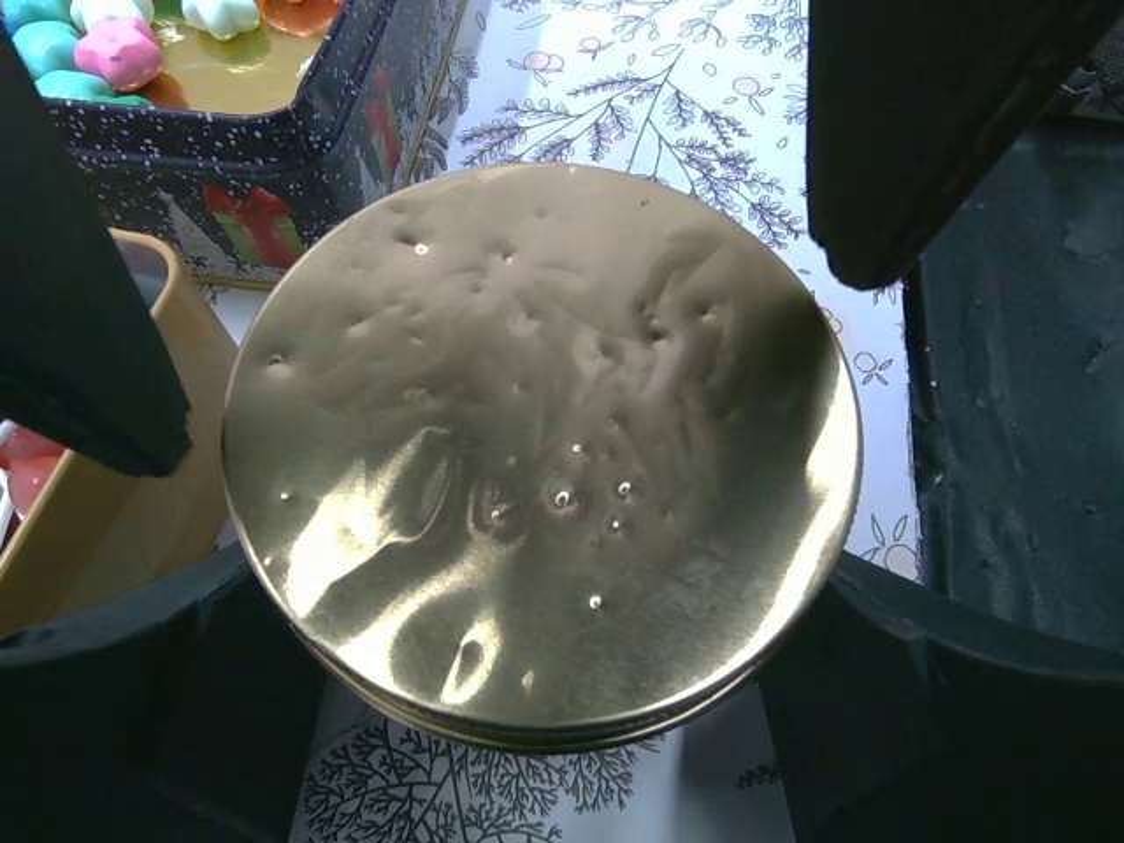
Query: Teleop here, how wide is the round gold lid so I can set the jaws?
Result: about 7.9 centimetres
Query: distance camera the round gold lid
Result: about 8.6 centimetres
